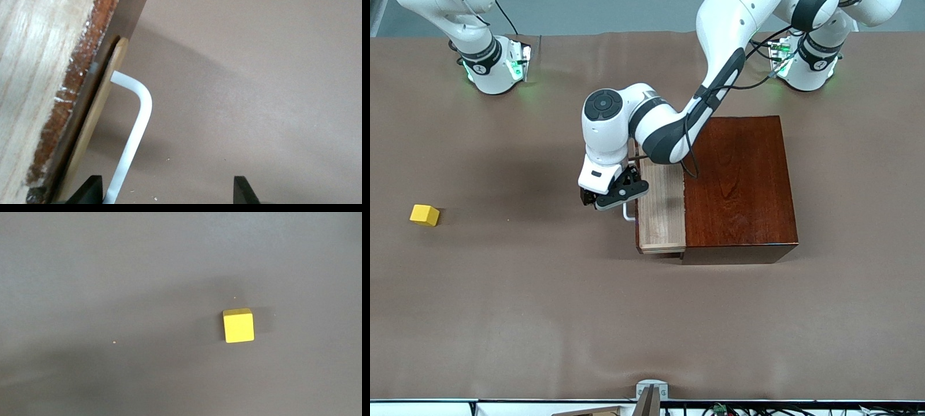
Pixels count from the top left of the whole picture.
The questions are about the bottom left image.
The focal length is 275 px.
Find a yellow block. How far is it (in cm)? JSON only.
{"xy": [239, 325], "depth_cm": 46.7}
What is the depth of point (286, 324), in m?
0.515
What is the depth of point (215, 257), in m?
0.478
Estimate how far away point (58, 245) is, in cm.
47.4
